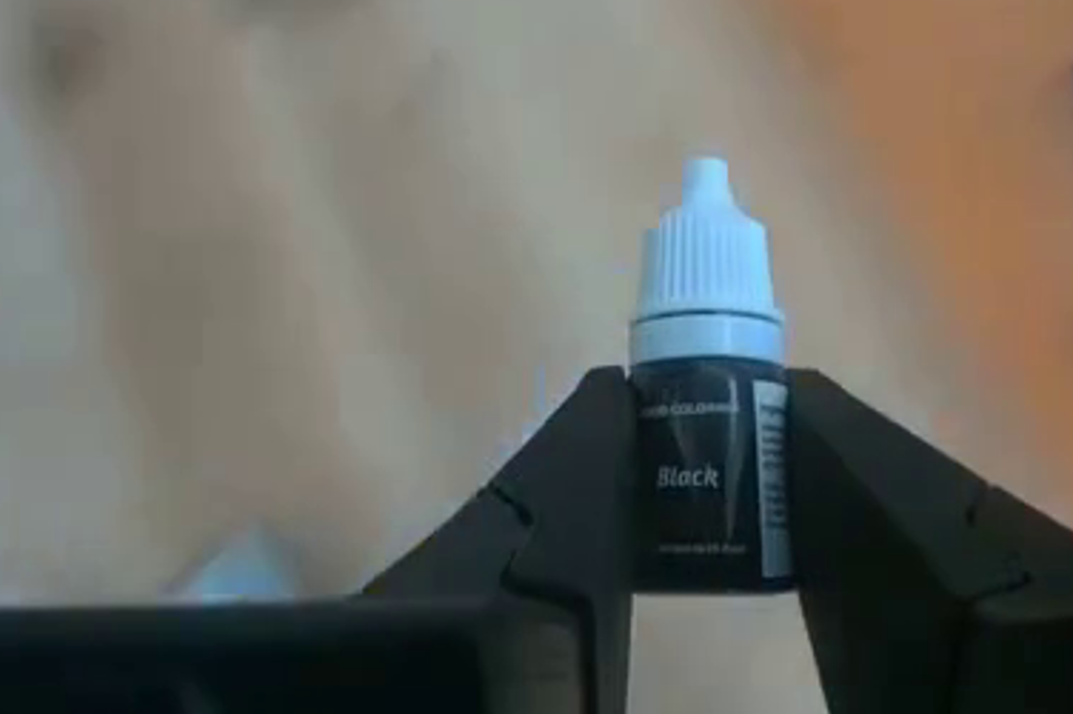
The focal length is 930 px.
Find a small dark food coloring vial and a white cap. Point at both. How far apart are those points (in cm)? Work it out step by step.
Small dark food coloring vial: at (712, 515), depth ≈ 9.1 cm
White cap: at (706, 315), depth ≈ 9.9 cm
Gap across the image ≈ 1.9 cm
Depth gap = 9.9 - 9.1 = 0.8 cm
Straight-line distance = sqrt(gap across the image^2 + depth gap^2) = sqrt(1.9^2 + 0.8^2) = 2.1 cm
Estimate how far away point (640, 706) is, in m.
0.16
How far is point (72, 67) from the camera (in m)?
0.19
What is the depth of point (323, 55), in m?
0.21
